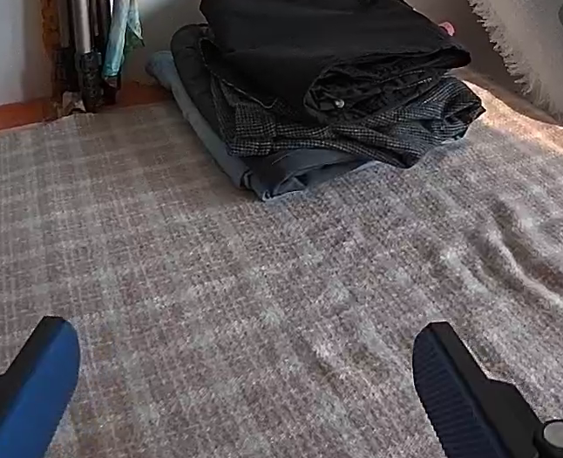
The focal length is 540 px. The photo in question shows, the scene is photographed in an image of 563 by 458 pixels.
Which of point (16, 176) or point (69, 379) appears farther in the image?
point (16, 176)

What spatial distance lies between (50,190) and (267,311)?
227 millimetres

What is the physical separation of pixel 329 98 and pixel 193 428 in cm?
25.8

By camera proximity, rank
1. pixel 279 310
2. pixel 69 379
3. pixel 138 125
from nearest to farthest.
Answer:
1. pixel 69 379
2. pixel 279 310
3. pixel 138 125

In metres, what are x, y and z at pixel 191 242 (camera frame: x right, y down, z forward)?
(-0.067, 0.010, 0.394)

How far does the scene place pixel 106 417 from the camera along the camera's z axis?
10.80 inches

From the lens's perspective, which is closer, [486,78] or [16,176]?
[16,176]

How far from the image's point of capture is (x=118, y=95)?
1.952 ft

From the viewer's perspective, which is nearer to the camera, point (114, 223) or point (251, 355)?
point (251, 355)

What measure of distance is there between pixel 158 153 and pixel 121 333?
0.217m

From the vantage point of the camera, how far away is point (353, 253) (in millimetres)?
393

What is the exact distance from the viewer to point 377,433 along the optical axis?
0.278 m

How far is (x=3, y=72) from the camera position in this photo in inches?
21.64

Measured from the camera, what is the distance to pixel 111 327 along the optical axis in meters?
0.326

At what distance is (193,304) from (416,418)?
158 millimetres

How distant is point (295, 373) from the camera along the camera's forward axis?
30.8cm

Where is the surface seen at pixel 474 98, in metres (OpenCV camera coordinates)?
(0.176, -0.115, 0.452)

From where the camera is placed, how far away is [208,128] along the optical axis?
1.580 ft

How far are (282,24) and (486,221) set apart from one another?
267 millimetres

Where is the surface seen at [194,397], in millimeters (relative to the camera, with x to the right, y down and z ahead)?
(-48, 96, 291)

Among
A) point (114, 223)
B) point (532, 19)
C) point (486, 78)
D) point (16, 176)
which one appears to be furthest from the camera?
point (486, 78)

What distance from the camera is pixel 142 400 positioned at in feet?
0.940

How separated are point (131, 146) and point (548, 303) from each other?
0.391m
